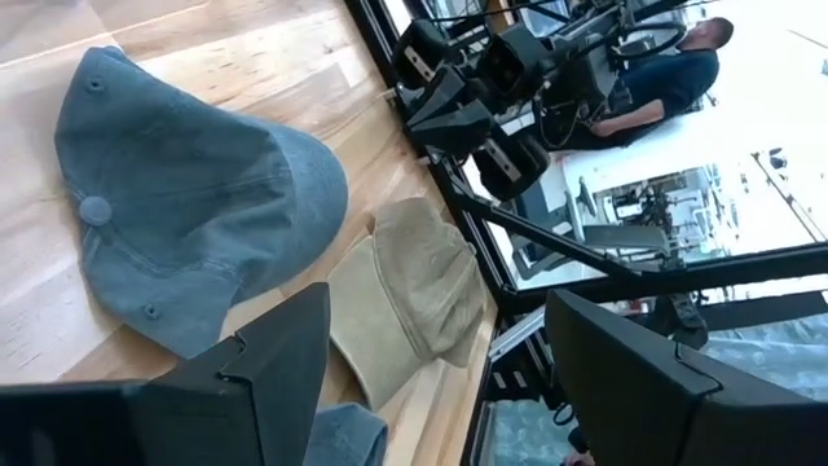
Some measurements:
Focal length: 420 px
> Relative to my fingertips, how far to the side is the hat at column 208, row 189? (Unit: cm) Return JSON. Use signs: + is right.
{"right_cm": -15.7}
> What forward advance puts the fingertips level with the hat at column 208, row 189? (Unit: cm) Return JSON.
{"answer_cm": 19.1}
